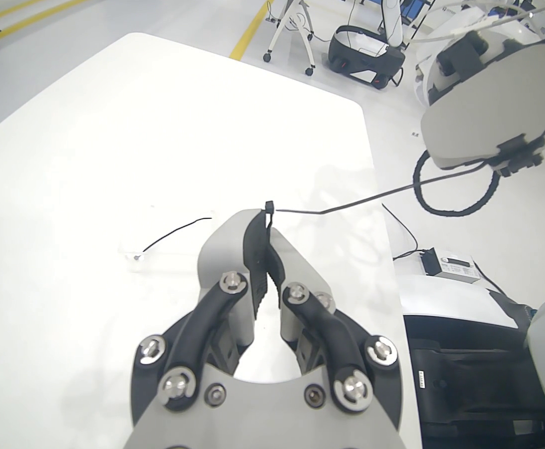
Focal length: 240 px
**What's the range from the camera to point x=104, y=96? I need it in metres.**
0.379 m

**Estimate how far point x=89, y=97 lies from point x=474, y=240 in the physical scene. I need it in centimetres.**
195.2 cm

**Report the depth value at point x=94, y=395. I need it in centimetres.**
17.8 cm

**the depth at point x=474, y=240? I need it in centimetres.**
148.2 cm

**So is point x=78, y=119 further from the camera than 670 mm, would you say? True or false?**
false

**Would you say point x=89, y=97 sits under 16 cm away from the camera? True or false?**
false

